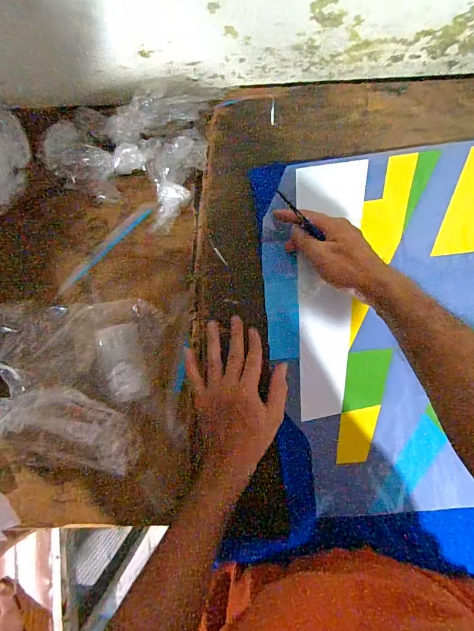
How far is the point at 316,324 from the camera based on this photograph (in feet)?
1.52

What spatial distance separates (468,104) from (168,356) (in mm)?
501

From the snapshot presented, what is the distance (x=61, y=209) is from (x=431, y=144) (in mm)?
501

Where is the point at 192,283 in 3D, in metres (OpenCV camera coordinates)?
(-0.062, -0.045, 0.500)

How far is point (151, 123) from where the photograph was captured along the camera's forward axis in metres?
0.49

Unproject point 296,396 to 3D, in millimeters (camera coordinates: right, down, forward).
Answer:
(75, 103, 457)

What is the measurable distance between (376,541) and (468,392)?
283 mm

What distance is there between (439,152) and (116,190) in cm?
42.5

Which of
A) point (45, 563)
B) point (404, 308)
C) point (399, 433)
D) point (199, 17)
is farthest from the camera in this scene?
point (45, 563)

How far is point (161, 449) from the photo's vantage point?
0.47 metres

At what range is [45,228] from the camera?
0.51 metres

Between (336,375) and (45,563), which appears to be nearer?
(336,375)

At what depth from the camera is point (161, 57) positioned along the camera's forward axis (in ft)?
1.44

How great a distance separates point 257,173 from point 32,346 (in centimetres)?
36.1

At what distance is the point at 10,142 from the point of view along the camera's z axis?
494mm

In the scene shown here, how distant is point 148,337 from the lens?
0.51 m

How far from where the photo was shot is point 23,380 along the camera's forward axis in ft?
1.38

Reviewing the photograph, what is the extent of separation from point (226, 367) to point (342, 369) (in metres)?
0.15

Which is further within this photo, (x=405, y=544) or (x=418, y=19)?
(x=405, y=544)

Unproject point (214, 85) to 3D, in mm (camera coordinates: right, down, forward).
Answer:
(-30, -311, 486)

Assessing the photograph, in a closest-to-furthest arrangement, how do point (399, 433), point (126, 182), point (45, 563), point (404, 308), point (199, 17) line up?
point (404, 308) < point (199, 17) < point (399, 433) < point (126, 182) < point (45, 563)

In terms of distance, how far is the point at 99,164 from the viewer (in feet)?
1.54
